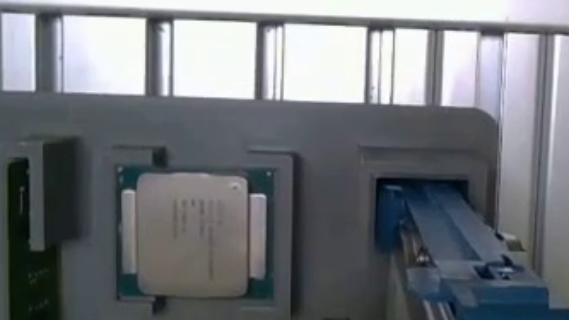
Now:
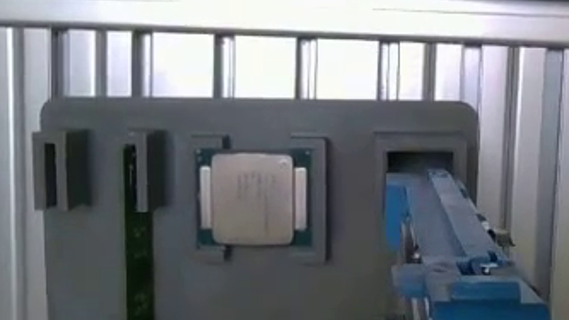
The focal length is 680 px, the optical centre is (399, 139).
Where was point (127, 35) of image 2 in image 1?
[29, 18]
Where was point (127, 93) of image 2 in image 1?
[29, 88]
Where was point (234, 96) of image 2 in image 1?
[173, 95]
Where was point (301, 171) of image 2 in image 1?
[259, 199]
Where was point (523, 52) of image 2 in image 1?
[559, 42]
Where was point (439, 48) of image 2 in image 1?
[448, 37]
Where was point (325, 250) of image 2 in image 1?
[290, 304]
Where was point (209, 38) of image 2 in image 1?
[140, 23]
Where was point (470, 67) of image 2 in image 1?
[489, 63]
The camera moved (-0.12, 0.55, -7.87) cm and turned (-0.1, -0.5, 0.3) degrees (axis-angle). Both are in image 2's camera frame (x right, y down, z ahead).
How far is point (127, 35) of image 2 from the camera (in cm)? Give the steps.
Same point in image 1: (29, 18)
Lens distortion: small
Corrected for the turn = (29, 18) rotated by (0.1, 0.5, -0.3) degrees = (36, 19)
Disparity in x = 36 - 127 = -91 px
Pixels from centre = 36 - 399 = -363 px
Depth = (focal length * move right - pixels from centre * move ahead) / disparity = (680 * (-0.12) - (-363) * (-7.87)) / (-91) = (-81.6 - 2856.81) / (-91) = -2938.41 / (-91) = 32.3 cm
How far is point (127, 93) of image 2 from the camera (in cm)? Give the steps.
Same point in image 1: (29, 88)
Lens distortion: small
Corrected for the turn = (29, 88) rotated by (0.1, 0.5, -0.3) degrees = (36, 89)
Disparity in x = 36 - 127 = -91 px
Pixels from centre = 36 - 399 = -363 px
Depth = (focal length * move right - pixels from centre * move ahead) / disparity = (680 * (-0.12) - (-363) * (-7.87)) / (-91) = (-81.6 - 2856.81) / (-91) = -2938.41 / (-91) = 32.3 cm
